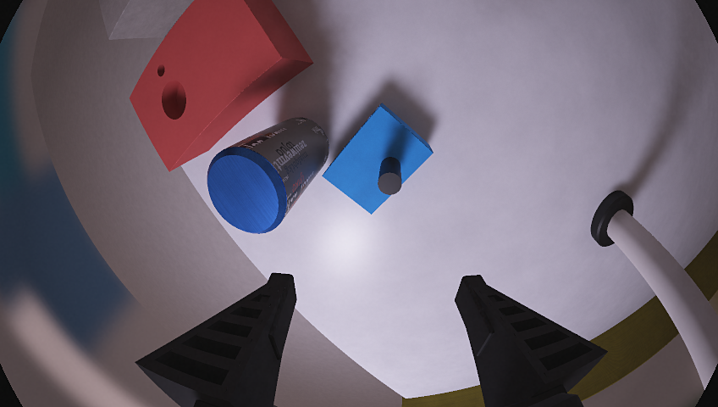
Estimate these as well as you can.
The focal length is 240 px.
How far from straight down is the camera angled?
29°
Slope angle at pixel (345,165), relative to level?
0°
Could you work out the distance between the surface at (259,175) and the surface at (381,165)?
107 mm
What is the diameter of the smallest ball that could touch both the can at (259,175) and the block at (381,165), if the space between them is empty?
5 mm
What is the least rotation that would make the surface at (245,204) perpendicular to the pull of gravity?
0°
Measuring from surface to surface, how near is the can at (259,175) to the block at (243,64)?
34 mm
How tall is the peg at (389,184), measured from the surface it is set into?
40 mm
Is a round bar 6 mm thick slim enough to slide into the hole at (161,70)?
yep
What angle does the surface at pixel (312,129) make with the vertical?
0°
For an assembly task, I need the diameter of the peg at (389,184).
19 mm
